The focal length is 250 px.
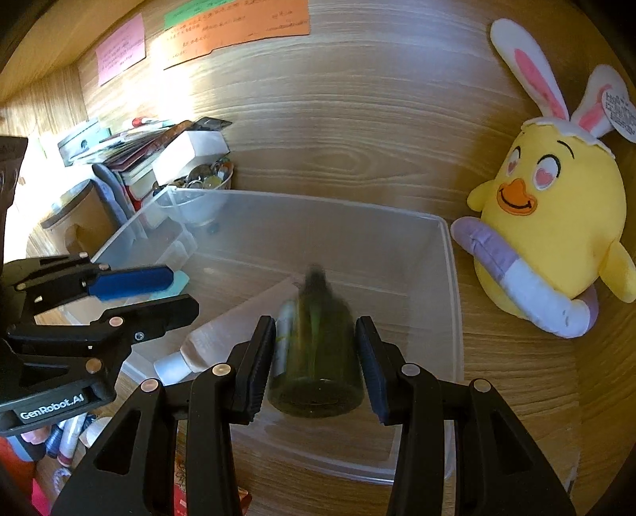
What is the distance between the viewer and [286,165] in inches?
11.14

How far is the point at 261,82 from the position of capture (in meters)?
0.21

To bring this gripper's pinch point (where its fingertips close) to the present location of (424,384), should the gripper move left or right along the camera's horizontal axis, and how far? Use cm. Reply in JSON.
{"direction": "right", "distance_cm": 3.5}

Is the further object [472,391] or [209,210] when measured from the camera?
[209,210]

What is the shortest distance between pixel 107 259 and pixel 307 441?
0.21 meters

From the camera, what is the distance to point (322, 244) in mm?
201

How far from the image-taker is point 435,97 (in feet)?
0.59

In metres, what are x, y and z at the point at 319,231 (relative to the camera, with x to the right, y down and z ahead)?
(0.005, -0.025, 0.193)

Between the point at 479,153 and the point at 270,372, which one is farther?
the point at 479,153

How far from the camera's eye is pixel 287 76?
20.4cm

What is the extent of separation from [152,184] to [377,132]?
0.928 feet

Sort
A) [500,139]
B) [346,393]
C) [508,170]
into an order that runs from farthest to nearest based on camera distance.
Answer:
[500,139] → [508,170] → [346,393]

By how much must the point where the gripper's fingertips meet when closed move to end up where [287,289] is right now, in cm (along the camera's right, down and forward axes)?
(-2.2, -1.5, 6.9)

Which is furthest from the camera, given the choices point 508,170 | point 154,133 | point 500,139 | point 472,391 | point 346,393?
point 154,133

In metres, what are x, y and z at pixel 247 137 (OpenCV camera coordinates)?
(-0.080, -0.155, 0.266)

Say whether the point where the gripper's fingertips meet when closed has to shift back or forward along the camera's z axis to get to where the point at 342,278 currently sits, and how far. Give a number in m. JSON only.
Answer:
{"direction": "forward", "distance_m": 0.086}

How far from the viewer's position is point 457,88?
16.3cm

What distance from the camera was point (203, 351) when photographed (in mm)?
154

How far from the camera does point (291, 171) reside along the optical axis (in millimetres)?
287

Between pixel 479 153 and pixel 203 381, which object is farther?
pixel 479 153

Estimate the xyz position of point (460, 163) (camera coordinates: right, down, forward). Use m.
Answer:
(0.162, -0.110, 0.219)

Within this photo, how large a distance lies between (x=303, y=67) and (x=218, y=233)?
0.20m

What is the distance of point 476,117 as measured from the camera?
17.6 cm

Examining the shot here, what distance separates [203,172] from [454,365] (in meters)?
0.30

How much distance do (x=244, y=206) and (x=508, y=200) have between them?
0.702 feet

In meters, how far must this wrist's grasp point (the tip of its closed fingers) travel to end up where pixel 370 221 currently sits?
0.09

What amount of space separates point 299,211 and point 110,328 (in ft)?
0.49
